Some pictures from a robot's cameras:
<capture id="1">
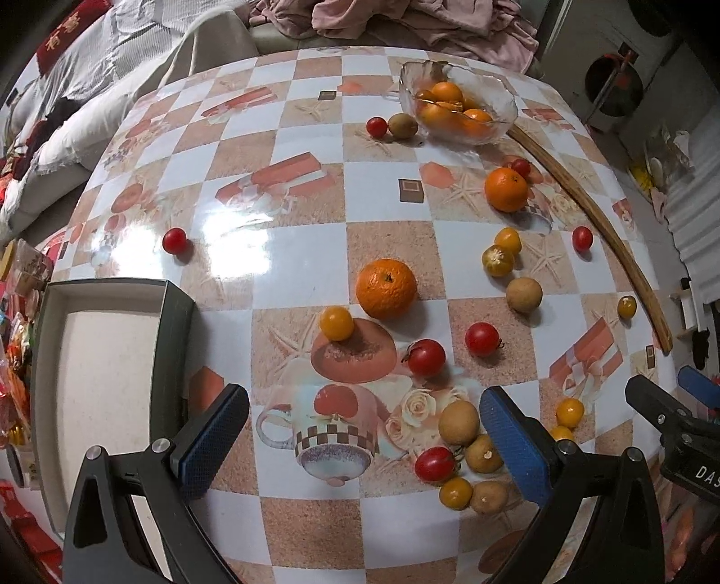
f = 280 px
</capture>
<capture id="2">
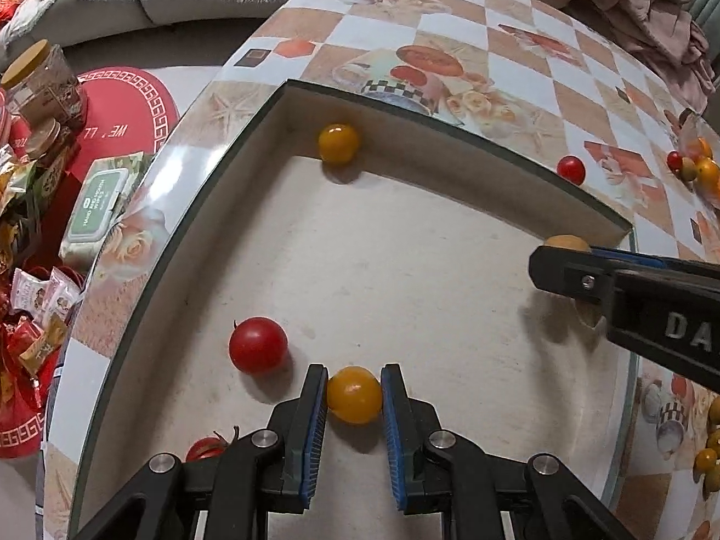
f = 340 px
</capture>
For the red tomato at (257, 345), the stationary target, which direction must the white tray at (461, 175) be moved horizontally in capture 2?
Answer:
Left.
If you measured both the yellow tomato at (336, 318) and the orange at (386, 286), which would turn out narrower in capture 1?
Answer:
The yellow tomato.
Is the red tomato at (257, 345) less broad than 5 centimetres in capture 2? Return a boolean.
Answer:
True
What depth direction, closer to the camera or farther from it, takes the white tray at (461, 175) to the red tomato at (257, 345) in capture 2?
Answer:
Closer.
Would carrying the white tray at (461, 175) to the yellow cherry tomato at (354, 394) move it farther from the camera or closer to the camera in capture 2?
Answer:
Closer.
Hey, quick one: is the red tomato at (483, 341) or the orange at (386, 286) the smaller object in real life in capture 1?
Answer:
The red tomato.
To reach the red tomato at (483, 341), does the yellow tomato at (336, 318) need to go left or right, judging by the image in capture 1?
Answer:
Right.
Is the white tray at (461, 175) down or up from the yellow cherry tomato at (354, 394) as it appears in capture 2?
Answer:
Up.
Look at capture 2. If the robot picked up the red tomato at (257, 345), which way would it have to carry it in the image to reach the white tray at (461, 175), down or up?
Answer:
Up.
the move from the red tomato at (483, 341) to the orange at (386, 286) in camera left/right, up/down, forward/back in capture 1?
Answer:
Left: 6.1 centimetres; up: 3.2 centimetres; back: 0.5 centimetres.
